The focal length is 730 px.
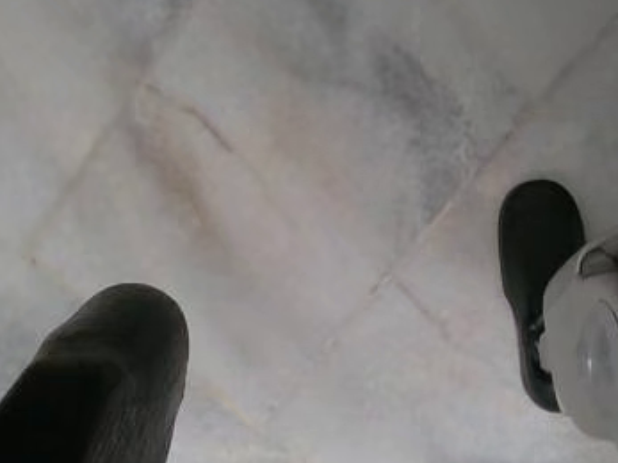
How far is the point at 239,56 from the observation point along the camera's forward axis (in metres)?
0.613

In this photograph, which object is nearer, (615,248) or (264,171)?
(615,248)

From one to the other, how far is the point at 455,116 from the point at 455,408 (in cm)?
24.3

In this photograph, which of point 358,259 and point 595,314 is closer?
point 595,314

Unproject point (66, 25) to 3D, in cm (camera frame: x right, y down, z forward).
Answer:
(-20.1, -17.1, 63.8)

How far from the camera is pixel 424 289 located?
599 millimetres

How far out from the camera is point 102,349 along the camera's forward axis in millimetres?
81

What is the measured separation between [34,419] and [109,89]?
599mm

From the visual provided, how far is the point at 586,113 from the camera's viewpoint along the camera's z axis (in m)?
0.564

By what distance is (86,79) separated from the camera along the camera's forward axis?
63.9 cm

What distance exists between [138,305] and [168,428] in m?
0.017

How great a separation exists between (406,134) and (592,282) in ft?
1.118

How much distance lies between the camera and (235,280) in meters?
0.629

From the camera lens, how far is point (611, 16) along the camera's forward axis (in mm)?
556

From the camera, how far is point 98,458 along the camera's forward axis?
0.222 feet

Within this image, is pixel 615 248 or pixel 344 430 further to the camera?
pixel 344 430

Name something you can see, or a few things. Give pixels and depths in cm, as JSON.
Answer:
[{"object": "pale marble floor", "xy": [330, 89], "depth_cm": 60.2}]

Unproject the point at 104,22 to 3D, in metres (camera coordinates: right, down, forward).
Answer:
(-0.169, -0.173, 0.632)
